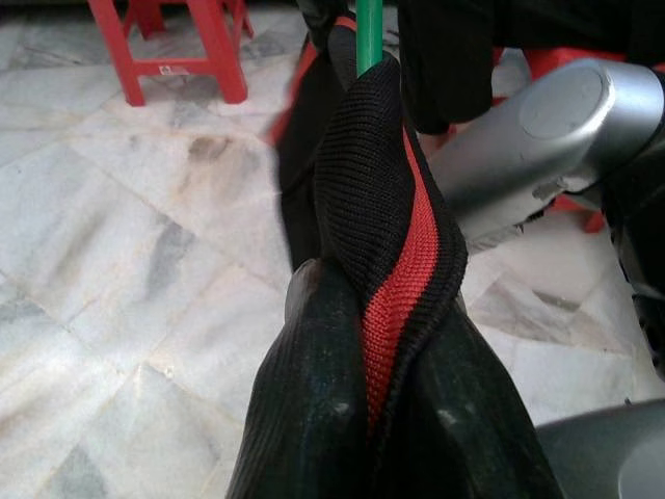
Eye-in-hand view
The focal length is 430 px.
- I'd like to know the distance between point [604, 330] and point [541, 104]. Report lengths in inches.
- They're about 31.8 inches apart.
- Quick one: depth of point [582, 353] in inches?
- About 33.5 inches.
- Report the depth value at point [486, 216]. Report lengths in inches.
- 12.1 inches, roughly.
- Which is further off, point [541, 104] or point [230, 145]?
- Point [230, 145] sits farther back.
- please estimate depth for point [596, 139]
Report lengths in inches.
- I'd say 9.4 inches.
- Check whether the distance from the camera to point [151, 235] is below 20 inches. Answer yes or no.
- no
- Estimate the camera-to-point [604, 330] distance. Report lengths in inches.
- Point [604, 330] sits about 34.4 inches away.
